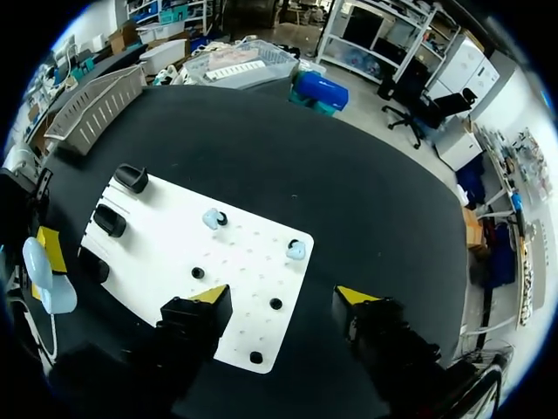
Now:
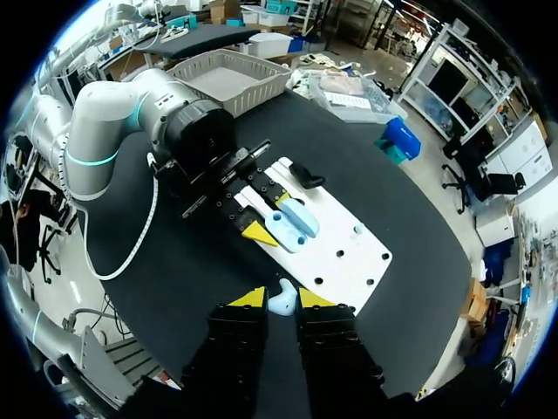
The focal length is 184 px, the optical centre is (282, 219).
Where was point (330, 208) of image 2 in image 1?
[174, 203]
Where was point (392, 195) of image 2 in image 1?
[291, 142]
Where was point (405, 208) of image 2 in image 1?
[321, 152]
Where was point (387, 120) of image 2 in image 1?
[290, 73]
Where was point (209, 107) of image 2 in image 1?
moved
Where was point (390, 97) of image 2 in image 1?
[296, 55]
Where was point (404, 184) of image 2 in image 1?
[312, 121]
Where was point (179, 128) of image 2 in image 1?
moved
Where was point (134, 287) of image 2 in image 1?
out of view
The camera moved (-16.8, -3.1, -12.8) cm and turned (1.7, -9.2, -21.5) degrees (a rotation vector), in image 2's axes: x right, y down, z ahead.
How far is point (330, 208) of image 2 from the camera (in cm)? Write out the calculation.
Match in image 1: (174, 203)
Lens distortion: too large to triangulate
Depth by eye ≈ 33.0 cm
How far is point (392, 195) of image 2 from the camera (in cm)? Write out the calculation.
Match in image 1: (291, 142)
Lens distortion: too large to triangulate
Depth by eye ≈ 37.8 cm
